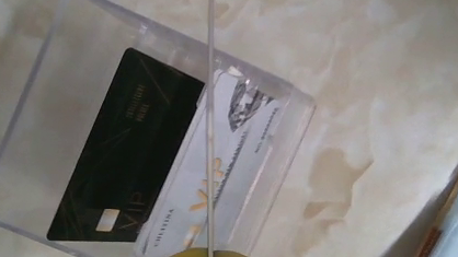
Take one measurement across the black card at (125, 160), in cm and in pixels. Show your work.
Real size ≈ 8.3 cm
Edge pixels: (92, 240), (167, 64)
Apparent size = √((167 − 92)² + (240 − 64)²) = 191 px
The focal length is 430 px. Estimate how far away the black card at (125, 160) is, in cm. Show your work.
Depth = focal length × real size / apparent size = 430 × 8.3 / 191 = 18.7 cm
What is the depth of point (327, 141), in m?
0.23
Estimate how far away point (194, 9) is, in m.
0.23
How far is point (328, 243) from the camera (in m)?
0.23
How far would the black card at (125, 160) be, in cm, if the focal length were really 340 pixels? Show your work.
Depth = focal length × real size / apparent size = 340 × 8.3 / 191 = 14.8 cm
